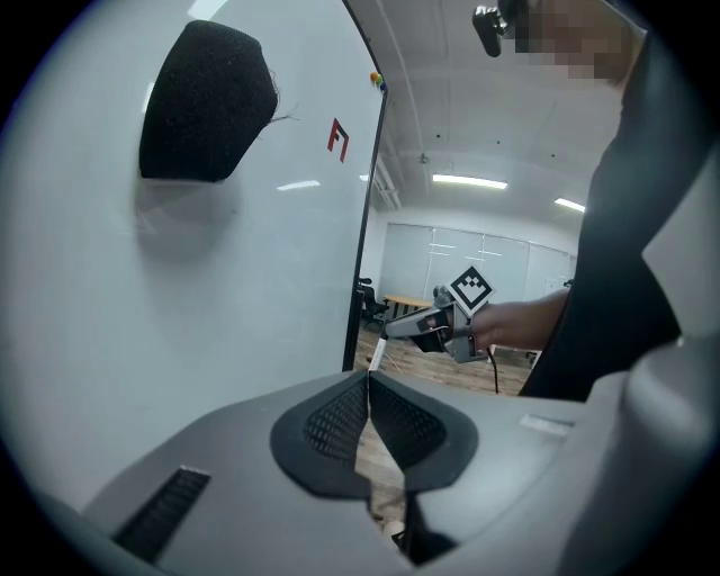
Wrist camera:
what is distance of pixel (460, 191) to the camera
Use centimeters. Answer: Around 325.1 cm
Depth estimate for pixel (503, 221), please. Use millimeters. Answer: Around 3007 mm
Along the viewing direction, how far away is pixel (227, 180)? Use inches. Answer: Around 3.9 in
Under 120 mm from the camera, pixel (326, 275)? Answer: No
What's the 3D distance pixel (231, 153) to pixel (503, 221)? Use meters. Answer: Around 4.589 m
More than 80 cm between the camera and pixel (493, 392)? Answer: Yes
